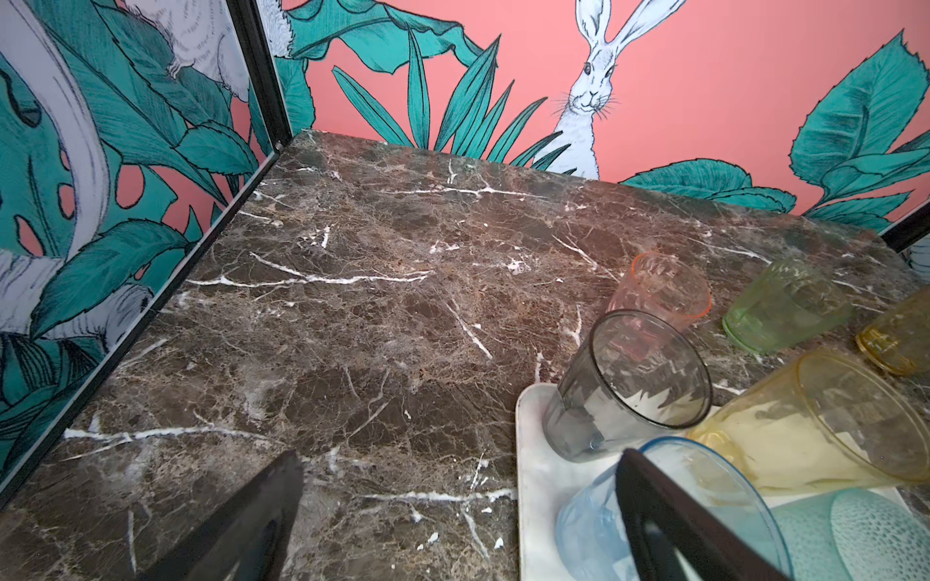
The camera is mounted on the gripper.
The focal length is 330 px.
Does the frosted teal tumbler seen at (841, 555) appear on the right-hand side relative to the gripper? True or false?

true

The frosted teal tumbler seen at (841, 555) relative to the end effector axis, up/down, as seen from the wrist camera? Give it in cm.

down 13.4 centimeters

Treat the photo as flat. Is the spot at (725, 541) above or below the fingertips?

below

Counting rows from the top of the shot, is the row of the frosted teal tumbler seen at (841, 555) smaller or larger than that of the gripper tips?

larger

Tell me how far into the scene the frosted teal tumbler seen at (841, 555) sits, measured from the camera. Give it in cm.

19.3 centimeters

